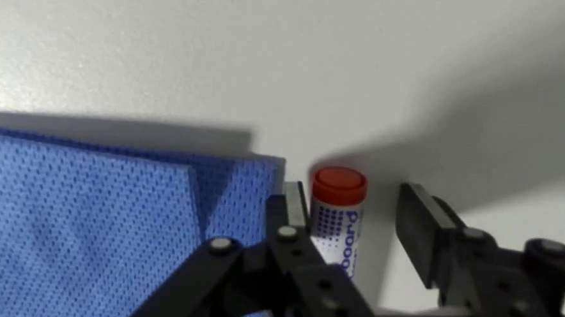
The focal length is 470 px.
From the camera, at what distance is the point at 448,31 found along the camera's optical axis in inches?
6.08

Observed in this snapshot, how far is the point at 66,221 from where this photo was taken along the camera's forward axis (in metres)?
0.19

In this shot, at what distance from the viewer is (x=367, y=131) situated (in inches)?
6.79

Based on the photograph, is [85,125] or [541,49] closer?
[541,49]

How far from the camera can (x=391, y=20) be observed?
15.5 cm

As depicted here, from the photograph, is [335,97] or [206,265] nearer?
[206,265]

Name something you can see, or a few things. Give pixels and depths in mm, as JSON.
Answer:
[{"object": "folded blue cloth", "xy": [74, 235], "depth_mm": 196}]

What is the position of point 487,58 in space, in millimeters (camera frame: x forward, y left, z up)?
(157, -68, 33)

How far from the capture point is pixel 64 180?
18.0 centimetres

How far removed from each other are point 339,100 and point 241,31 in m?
0.04

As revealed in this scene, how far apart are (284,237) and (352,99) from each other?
0.07m

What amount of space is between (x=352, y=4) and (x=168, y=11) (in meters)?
0.06

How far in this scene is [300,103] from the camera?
171 mm

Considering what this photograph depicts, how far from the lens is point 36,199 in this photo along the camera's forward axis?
0.616 ft

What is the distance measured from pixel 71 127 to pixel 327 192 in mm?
106

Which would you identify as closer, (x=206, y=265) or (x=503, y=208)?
(x=206, y=265)

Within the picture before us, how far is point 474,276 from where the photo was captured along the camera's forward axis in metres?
0.10

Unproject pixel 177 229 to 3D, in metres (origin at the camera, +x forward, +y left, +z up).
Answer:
(0.187, 0.042, -0.029)
